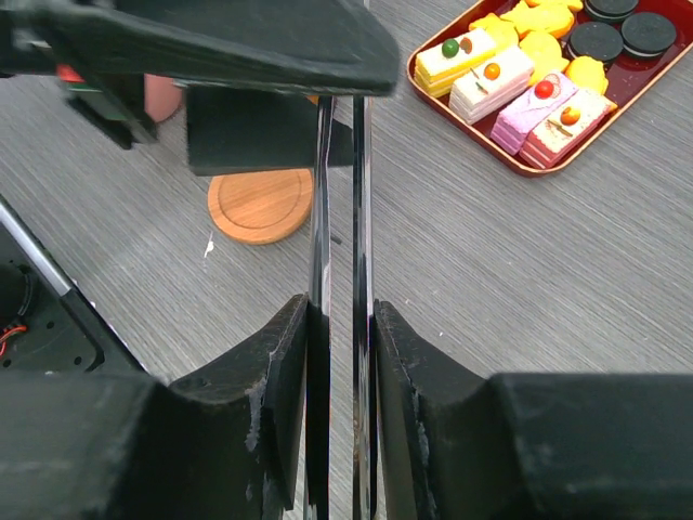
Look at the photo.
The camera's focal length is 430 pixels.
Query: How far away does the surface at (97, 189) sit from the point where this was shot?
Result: ~37.9 cm.
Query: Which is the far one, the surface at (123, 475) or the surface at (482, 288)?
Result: The surface at (482, 288).
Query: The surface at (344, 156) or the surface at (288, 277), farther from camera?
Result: The surface at (288, 277).
